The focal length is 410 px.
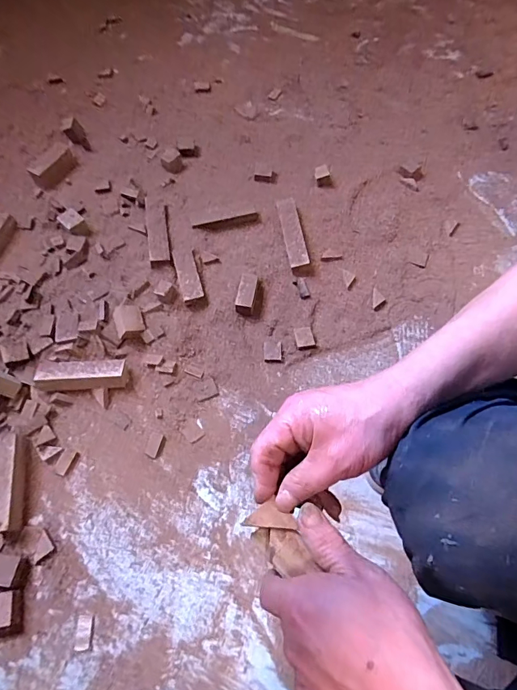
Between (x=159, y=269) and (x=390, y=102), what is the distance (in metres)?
0.71

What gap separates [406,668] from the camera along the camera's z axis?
0.20 meters

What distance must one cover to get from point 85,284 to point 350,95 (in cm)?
76.0

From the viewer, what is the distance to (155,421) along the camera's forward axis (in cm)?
65.2

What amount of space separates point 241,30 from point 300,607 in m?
1.25

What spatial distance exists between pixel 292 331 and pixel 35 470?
0.45 m

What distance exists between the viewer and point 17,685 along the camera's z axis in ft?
1.68

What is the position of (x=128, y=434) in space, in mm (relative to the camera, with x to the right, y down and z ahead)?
(-201, 139, 644)

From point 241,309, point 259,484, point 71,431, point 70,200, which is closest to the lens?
point 259,484

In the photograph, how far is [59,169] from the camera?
33.85 inches

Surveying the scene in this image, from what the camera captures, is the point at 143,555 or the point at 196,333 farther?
the point at 196,333

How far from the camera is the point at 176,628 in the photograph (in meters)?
0.54

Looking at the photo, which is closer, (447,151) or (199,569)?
(199,569)

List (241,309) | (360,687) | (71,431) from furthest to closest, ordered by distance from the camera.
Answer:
(241,309), (71,431), (360,687)

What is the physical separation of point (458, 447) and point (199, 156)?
82.2 centimetres

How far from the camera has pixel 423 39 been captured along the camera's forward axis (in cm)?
109.0

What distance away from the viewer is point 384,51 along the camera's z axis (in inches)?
42.16

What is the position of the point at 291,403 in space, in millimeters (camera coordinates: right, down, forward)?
(24, 41, 290)

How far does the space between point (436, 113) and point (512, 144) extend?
18.9 centimetres

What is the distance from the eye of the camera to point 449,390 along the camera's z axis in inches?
11.25

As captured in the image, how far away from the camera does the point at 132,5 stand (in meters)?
1.09

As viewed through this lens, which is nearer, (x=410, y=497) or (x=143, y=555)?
(x=410, y=497)

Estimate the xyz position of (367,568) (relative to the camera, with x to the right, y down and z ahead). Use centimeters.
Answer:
(6.8, 13.9, 25.2)
